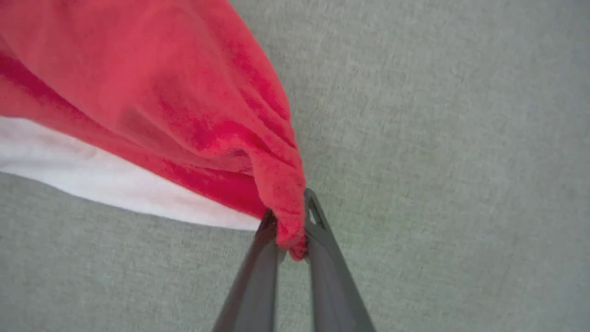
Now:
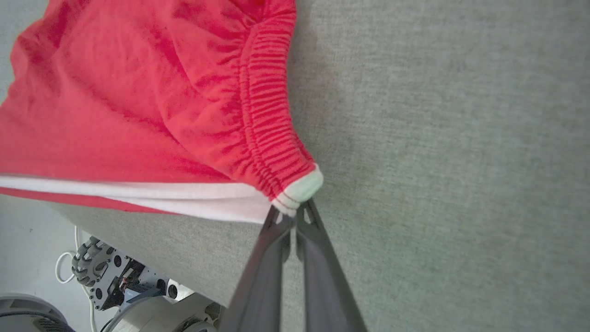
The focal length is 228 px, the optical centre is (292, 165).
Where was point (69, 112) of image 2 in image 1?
out of view
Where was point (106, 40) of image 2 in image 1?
out of view
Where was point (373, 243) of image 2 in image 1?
out of view
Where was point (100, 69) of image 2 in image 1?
out of view
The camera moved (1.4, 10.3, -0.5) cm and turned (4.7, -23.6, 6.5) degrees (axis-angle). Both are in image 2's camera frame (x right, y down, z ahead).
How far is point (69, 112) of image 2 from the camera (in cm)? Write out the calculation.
Match in image 1: out of view, so can't triangulate
Depth ≈ 18.3 cm
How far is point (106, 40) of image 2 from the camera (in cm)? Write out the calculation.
Match in image 1: out of view, so can't triangulate
Depth ≈ 17.1 cm
